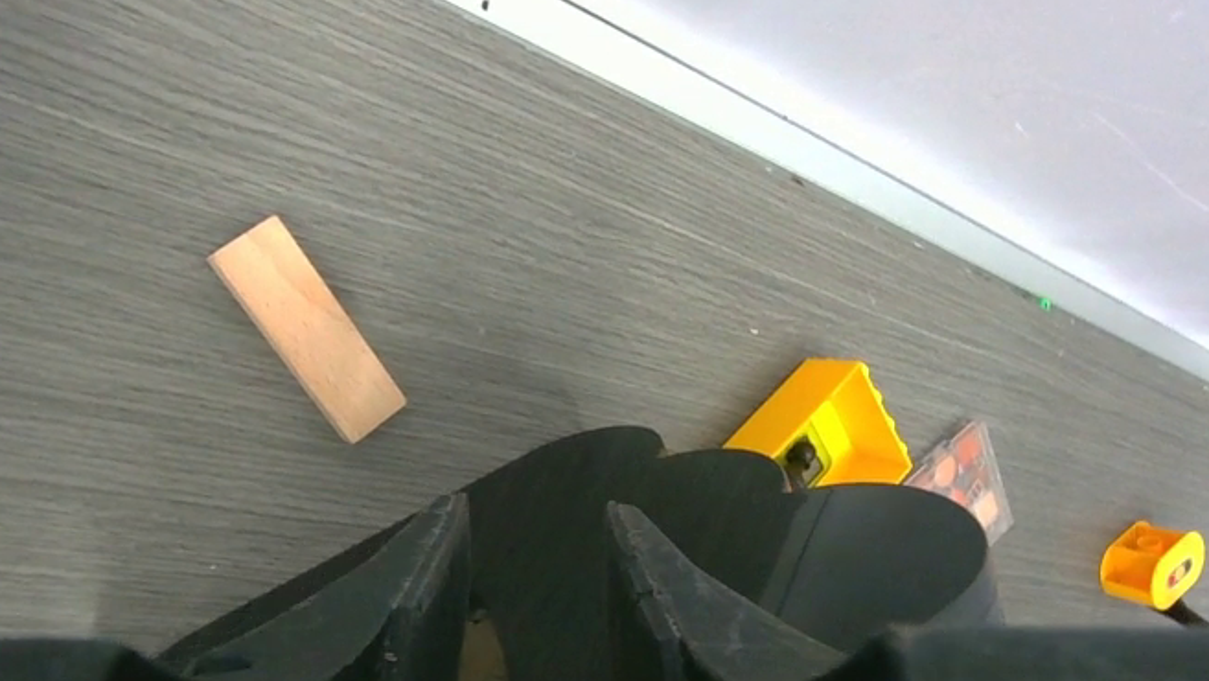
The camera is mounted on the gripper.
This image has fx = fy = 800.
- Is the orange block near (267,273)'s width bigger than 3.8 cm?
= no
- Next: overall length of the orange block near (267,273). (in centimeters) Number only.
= 7.4
